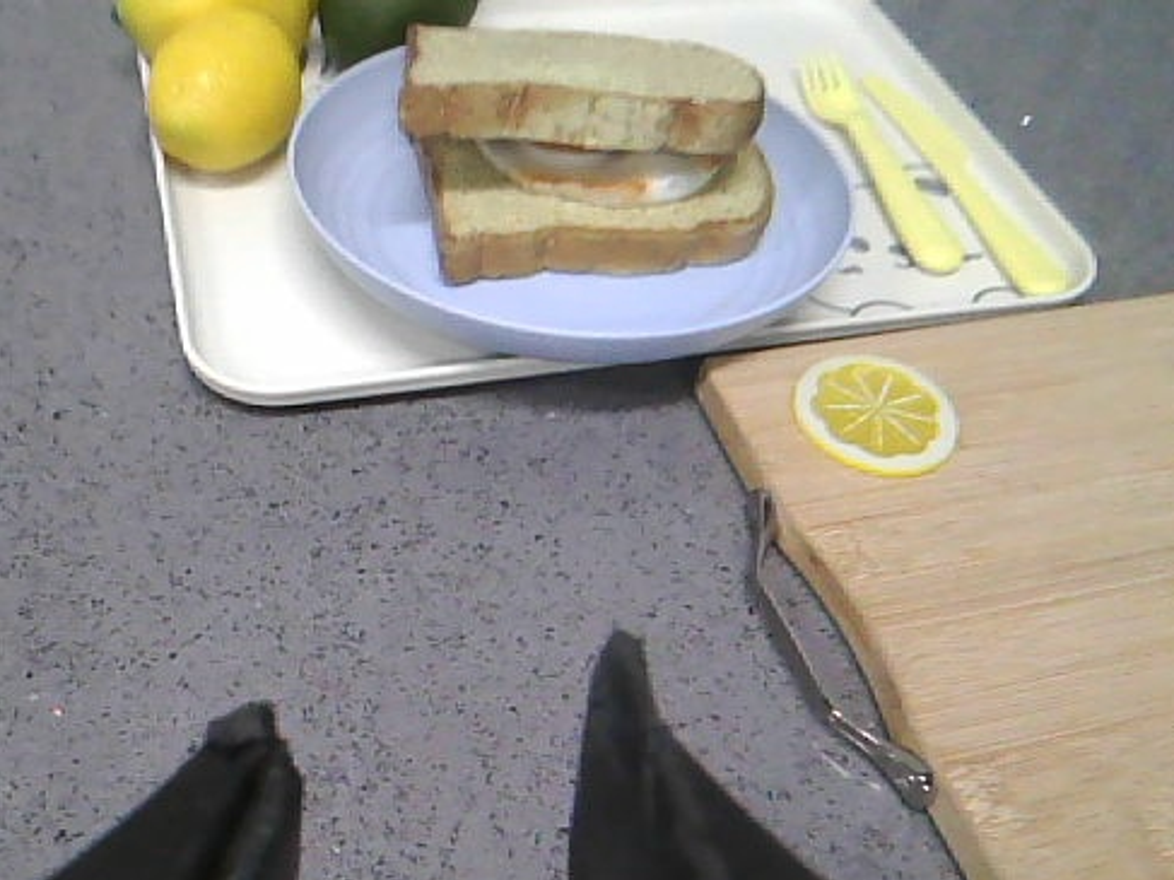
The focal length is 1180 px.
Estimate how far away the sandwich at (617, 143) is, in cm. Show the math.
Actual size ≈ 13.2 cm
Edge pixels: (420, 155), (752, 136)
Size in the image = √((752 - 420)² + (155 - 136)²) = 333 px
Distance = focal length · actual size / size in the image = 1180 · 13.2 / 333 = 46.8 cm
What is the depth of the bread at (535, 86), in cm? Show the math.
Actual size ≈ 13.4 cm
Edge pixels: (405, 77), (763, 102)
Size in the image = √((763 - 405)² + (102 - 77)²) = 359 px
Distance = focal length · actual size / size in the image = 1180 · 13.4 / 359 = 44.0 cm
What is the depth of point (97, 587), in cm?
37.5
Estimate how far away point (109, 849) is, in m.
0.089
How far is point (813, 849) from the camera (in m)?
0.334
